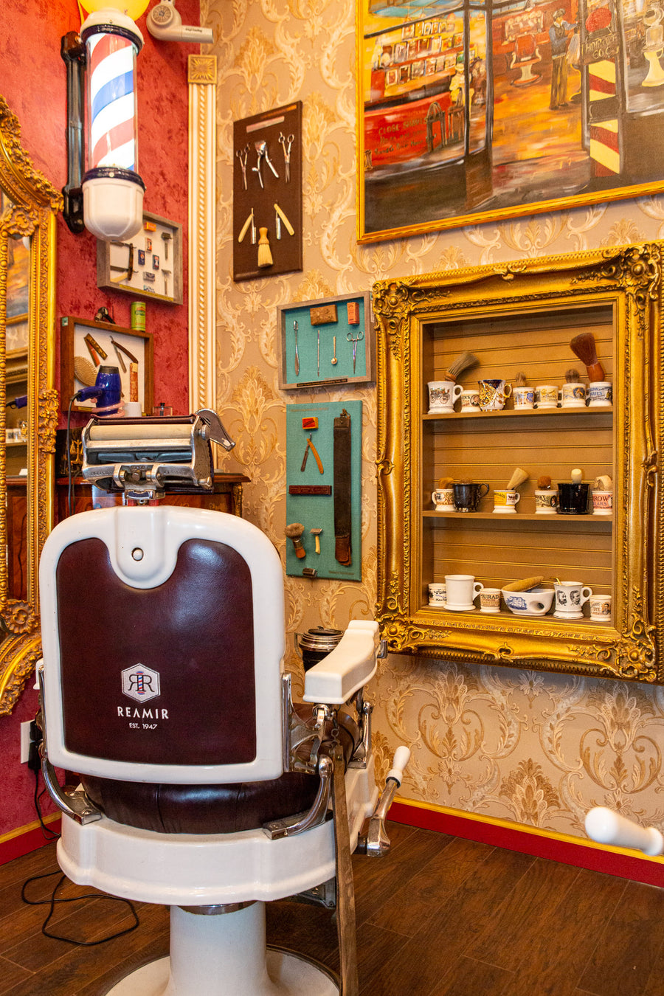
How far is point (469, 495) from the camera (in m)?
2.619
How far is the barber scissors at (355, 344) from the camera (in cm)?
288.5
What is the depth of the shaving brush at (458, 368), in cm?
266.8
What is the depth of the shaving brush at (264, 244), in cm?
314.5
